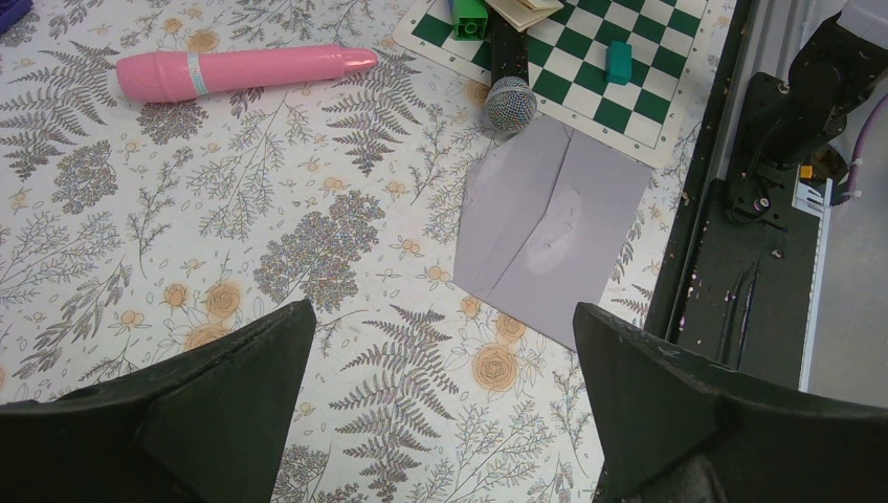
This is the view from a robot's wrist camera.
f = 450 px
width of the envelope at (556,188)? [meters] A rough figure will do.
0.16 m.
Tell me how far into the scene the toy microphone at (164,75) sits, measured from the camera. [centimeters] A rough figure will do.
40 cm.
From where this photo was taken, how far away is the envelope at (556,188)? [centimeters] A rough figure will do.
45 cm.
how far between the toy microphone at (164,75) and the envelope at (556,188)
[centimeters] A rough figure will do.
38 cm.
